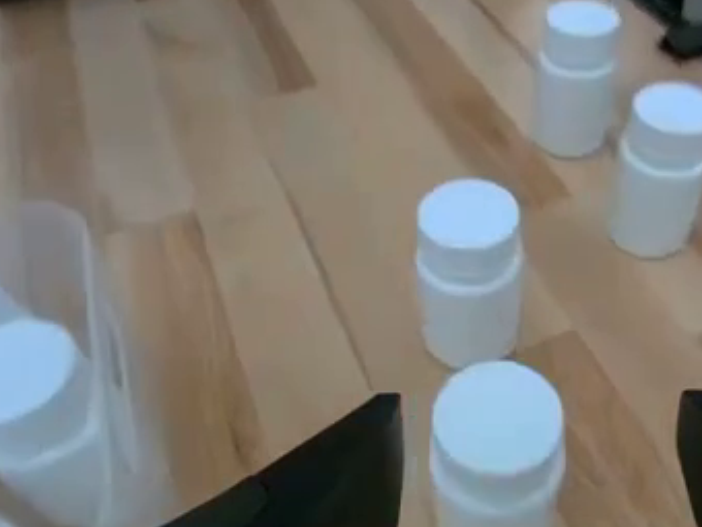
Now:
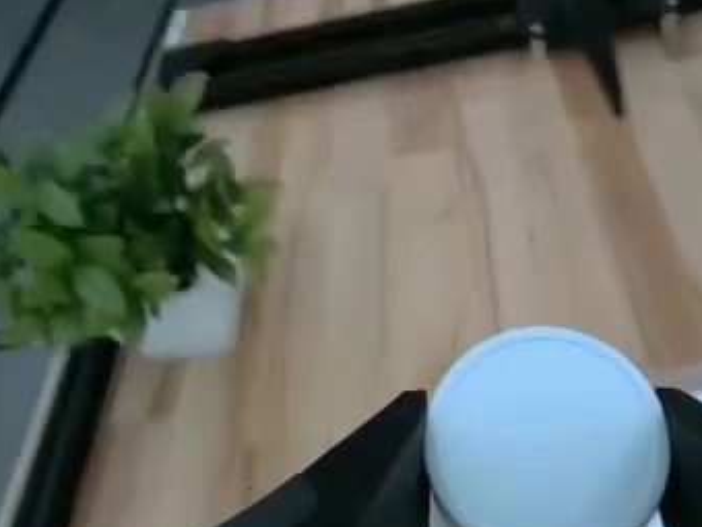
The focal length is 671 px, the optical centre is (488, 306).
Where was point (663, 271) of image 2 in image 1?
[70, 193]
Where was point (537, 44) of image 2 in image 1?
out of view
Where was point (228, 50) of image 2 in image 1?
out of view
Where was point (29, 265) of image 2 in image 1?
out of view
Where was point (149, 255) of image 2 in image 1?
out of view
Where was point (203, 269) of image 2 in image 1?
out of view
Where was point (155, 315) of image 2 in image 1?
out of view
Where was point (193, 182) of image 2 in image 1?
out of view
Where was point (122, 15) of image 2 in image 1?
out of view
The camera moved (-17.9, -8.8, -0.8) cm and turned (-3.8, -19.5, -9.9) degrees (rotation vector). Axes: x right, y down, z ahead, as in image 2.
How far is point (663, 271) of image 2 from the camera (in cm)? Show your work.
Match in image 1: (70, 193)
Lens distortion: small
Corrected for the turn = (70, 193) rotated by (3.8, 19.5, 9.9) degrees = (361, 120)
Parallax in x = 361 - 663 = -302 px
Pixels from centre = 361 - 488 = -127 px
Depth = (focal length * move right - pixels from centre * move ahead) / parallax = (671 * (-17.9) - (-127) * (-0.8)) / (-302) = (-12010.9 - 101.6) / (-302) = -12112.5 / (-302) = 40.1 cm
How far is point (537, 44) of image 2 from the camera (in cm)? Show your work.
Match in image 1: out of view, so can't triangulate
Depth ≈ 53.6 cm
